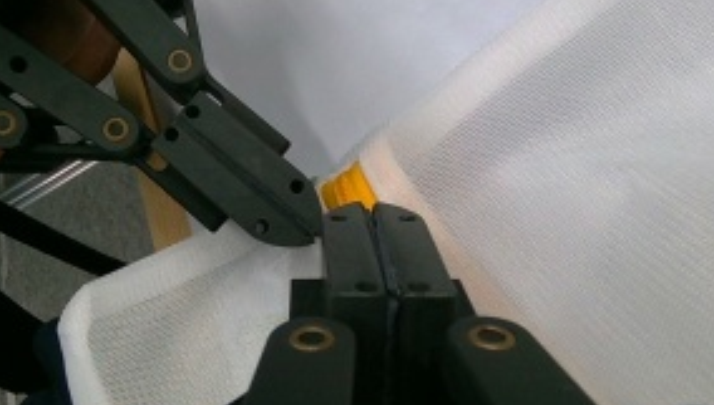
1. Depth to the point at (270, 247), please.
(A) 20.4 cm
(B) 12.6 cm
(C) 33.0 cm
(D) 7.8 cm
B
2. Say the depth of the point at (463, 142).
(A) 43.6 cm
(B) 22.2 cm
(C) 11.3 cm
C
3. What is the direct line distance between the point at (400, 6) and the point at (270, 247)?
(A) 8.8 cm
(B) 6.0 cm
A
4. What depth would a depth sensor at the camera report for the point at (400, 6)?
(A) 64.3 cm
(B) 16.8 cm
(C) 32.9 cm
B
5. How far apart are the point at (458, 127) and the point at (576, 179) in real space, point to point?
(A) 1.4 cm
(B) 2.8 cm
B
